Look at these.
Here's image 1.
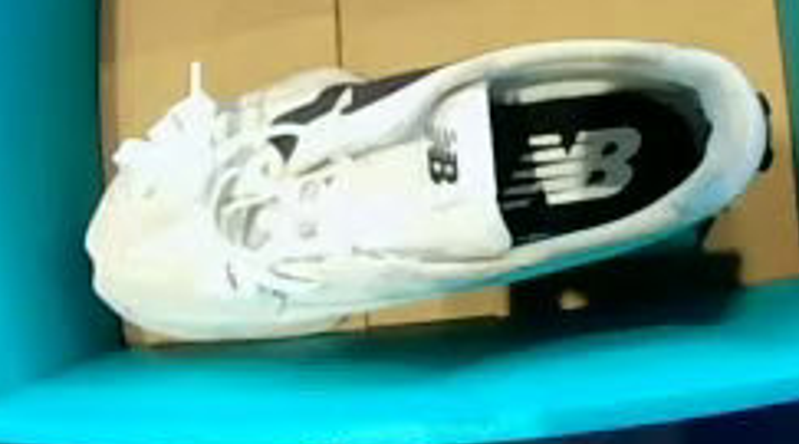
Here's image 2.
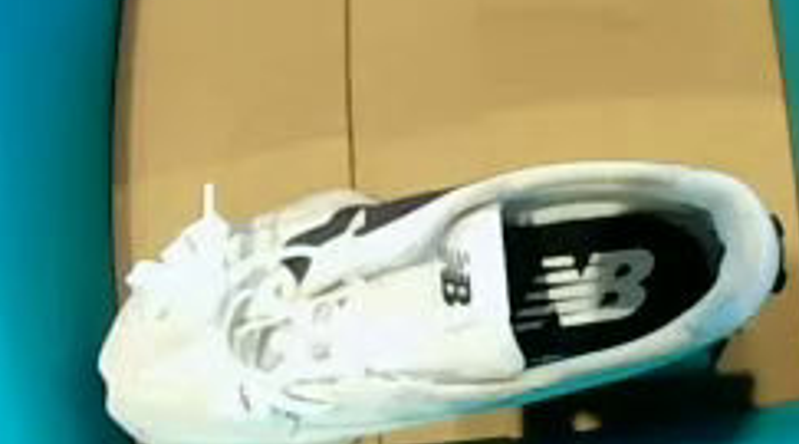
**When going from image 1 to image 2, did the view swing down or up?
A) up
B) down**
A

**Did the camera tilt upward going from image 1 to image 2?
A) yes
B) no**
A

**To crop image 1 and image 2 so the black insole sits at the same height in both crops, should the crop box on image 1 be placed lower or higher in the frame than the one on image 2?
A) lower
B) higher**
B

